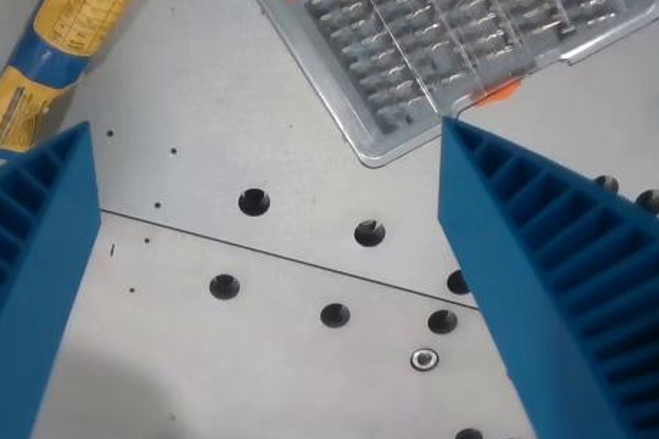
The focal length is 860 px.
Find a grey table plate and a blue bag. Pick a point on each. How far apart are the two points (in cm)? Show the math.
Grey table plate: pixel (241, 109), depth ≈ 47.5 cm
Blue bag: pixel (72, 19), depth ≈ 41.6 cm
Gap in the image plane ≈ 8.9 cm
Depth gap = 47.5 − 41.6 = 5.9 cm
Distance = √(gap in the image plane² + depth gap²) = √(8.9² + 5.9²) = 10.7 cm
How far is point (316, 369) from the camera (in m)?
0.558
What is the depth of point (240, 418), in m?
0.575
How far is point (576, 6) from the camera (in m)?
0.437
